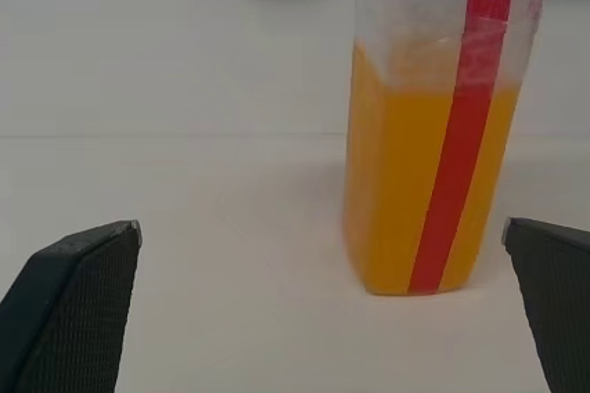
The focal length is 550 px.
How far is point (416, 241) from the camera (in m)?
0.19
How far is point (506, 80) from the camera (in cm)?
15.6
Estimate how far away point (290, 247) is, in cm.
22.3
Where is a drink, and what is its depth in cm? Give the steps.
Position in the image: (416, 190)
Edge pixels: (352, 55), (520, 90)
Span in pixels = √((520 - 352)² + (90 - 55)²) = 172 px
Physical span ≈ 5.3 cm
Depth = focal length · physical span / span in pixels = 550 · 5.3 / 172 = 16.9 cm
